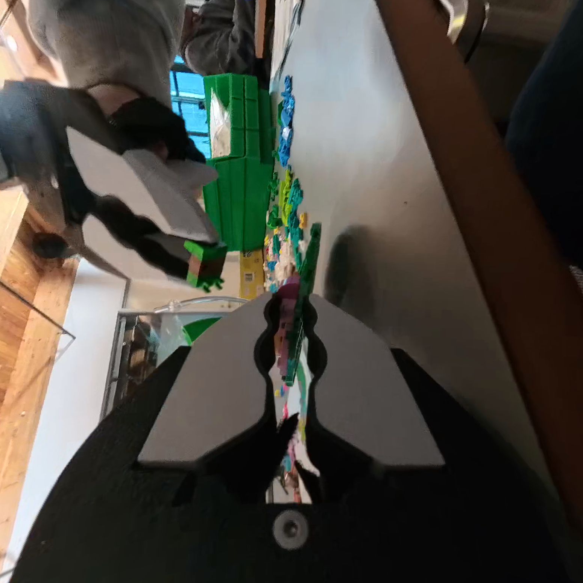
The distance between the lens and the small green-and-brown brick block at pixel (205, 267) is 0.15 m.
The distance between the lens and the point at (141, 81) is 0.22 m.
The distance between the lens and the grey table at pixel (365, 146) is 0.16 m.
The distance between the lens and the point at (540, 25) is 0.62 m.
